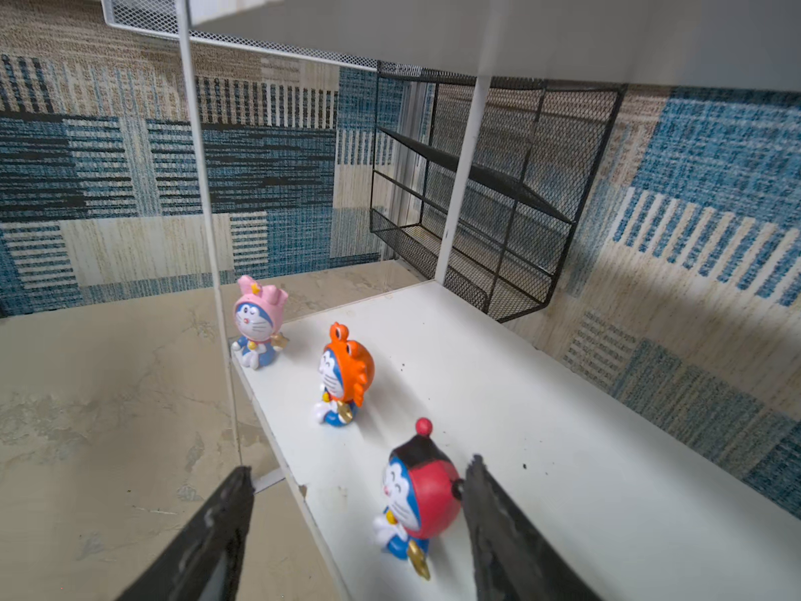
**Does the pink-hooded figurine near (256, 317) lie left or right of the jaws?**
Left.

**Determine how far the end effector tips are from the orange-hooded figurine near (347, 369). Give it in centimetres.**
~6.7 centimetres.

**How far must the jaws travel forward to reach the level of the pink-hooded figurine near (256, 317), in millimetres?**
~107 millimetres.

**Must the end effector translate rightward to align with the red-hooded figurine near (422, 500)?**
Yes.

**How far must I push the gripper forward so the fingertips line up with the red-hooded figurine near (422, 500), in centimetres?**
~0.9 centimetres.

